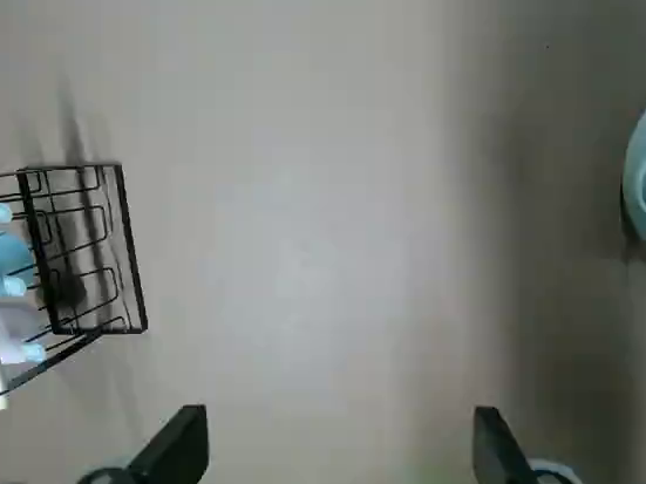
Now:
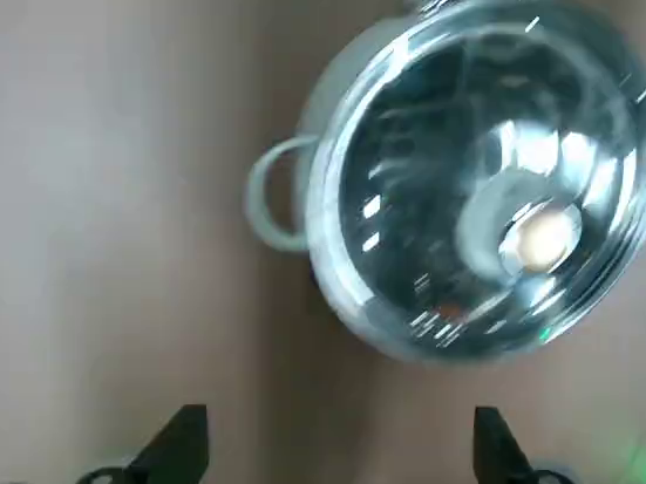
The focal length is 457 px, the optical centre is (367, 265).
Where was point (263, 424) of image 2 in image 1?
[576, 397]
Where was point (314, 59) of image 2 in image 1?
[621, 110]
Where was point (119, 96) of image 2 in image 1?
[493, 154]
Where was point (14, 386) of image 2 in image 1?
[406, 361]
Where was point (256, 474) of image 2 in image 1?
[569, 444]
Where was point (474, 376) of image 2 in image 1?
out of view
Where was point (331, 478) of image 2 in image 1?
[633, 453]
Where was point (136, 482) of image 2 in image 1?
on the gripper
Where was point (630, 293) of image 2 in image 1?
out of view
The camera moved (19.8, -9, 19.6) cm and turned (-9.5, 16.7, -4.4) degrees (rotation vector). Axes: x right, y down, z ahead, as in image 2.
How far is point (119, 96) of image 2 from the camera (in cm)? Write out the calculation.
Match in image 1: (493, 154)
Lens distortion: small
With the camera's turn undone = (493, 154) rotated by (9.5, -16.7, 4.4) degrees = (371, 81)
Shift in x = 371 - 119 = 252 px
Pixels from centre = 371 - 367 = 4 px
Depth = (focal length × move right - pixels from centre × move ahead) / shift = (457 × 19.8 - 4 × 19.6) / 252 = (9048.6 - 78.4) / 252 = 8970.2 / 252 = 35.6 cm
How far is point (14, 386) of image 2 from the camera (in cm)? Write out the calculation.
Match in image 1: (406, 361)
Lens distortion: small
With the camera's turn undone = (406, 361) rotated by (9.5, -16.7, 4.4) degrees = (267, 282)
Shift in x = 267 - 14 = 253 px
Pixels from centre = 267 - 367 = -100 px
Depth = (focal length × move right - pixels from centre × move ahead) / shift = (457 × 19.8 - (-100) × 19.6) / 253 = (9048.6 - (-1960)) / 253 = 11008.6 / 253 = 43.5 cm
